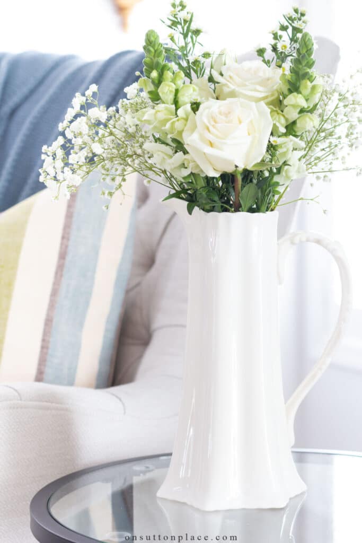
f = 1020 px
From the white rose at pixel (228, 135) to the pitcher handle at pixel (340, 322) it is 10 in.
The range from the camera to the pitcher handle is 40 in.
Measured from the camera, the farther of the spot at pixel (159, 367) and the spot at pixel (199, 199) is the spot at pixel (159, 367).
